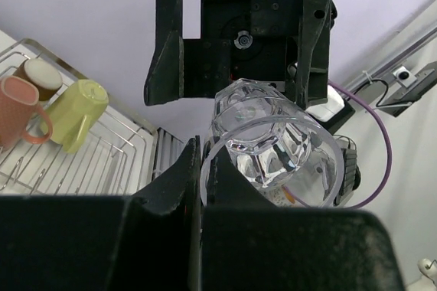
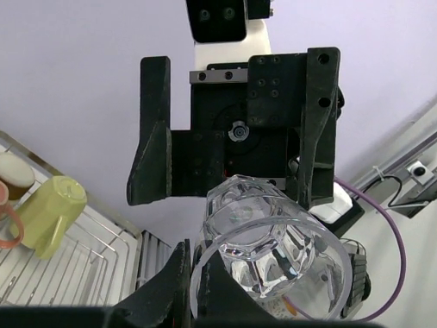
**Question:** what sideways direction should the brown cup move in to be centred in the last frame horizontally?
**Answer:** Right.

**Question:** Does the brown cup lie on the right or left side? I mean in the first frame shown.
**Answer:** Left.

